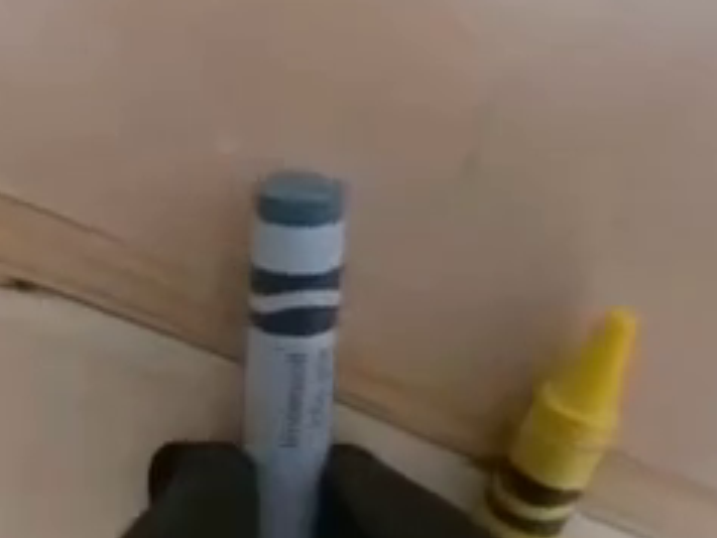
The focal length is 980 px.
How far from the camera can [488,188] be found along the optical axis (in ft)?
0.269

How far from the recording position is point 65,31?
73mm

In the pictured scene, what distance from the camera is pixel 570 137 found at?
0.081 meters

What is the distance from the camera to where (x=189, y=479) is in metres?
0.088

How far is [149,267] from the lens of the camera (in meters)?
0.081

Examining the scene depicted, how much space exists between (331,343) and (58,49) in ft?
0.106

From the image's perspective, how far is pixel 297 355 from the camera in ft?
0.272

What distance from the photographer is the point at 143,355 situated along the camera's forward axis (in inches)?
3.30

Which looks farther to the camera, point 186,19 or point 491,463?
point 491,463

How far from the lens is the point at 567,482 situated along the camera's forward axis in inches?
3.61

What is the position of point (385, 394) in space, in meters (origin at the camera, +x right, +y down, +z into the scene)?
(0.002, 0.011, 0.088)

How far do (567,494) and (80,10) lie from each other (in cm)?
6.0

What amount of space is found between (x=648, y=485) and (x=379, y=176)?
0.129 ft

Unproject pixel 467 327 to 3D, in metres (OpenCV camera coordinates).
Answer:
(0.009, 0.005, 0.087)
